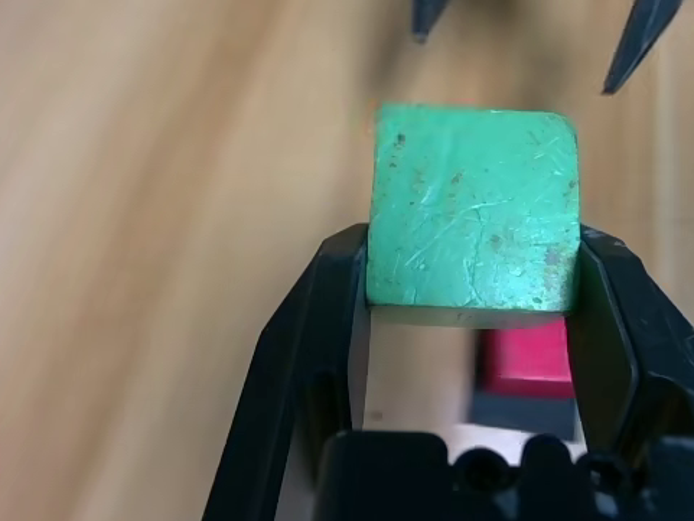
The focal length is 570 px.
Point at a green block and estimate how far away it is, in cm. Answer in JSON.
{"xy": [471, 205], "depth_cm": 10.7}
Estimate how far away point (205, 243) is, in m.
0.26
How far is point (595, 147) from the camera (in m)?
0.29
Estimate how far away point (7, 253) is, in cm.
25.4
